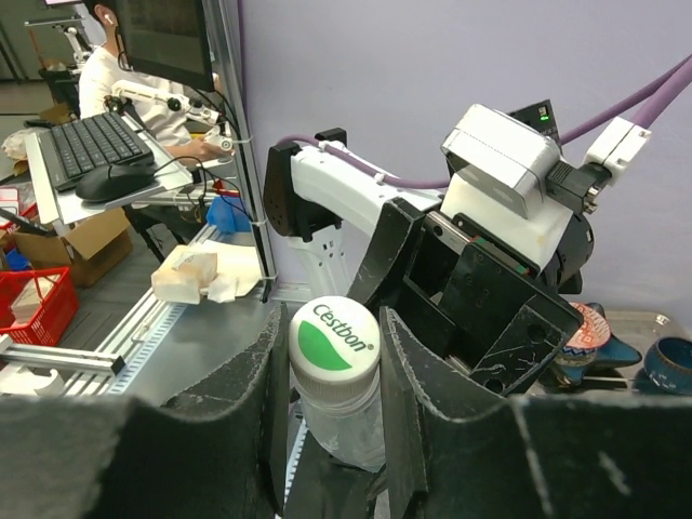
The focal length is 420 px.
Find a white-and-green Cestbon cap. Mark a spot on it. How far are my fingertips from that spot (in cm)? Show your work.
Where the fingertips would meet: at (338, 319), depth ≈ 14.9 cm
White-and-green Cestbon cap: at (332, 332), depth ≈ 13.4 cm
Forward = object depth − fingertip depth = 13.4 − 14.9 = -1.5 cm
Right of the fingertips ≈ -0.2 cm
Down from the fingertips ≈ 0.2 cm
Total distance = √(forward² + right² + down²) = √((-1.5)² + (-0.2)² + 0.2²) = 1.5 cm
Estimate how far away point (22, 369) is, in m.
0.812
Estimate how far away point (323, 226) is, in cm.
53.6
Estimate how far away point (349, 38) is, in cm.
65.8
